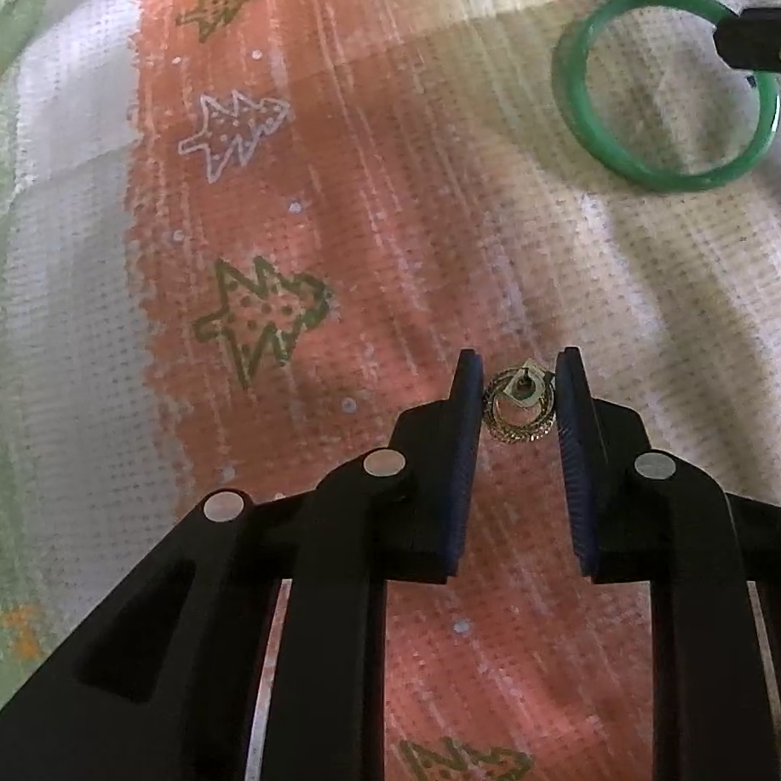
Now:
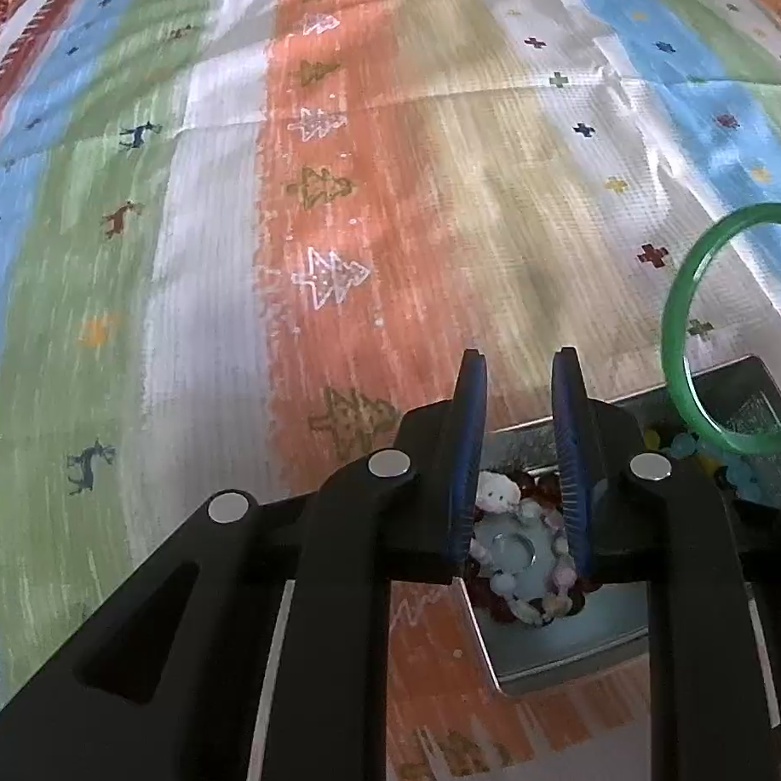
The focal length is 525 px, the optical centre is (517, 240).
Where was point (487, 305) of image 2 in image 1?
hidden
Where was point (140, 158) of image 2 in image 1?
out of view
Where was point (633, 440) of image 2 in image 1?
on the gripper
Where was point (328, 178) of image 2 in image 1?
[274, 284]
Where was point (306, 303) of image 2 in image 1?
hidden
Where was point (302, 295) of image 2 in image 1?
hidden
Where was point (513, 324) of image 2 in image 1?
hidden
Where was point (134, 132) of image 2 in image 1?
out of view
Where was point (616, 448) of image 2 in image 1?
on the gripper
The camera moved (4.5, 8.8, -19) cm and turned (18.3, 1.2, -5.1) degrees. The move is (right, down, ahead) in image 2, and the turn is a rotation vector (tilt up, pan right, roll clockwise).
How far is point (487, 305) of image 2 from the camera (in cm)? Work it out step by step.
In image 1: hidden, so can't triangulate
Depth by eye ≈ 27.7 cm
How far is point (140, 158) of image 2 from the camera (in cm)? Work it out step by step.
In image 1: out of view, so can't triangulate
Depth by eye ≈ 29.7 cm
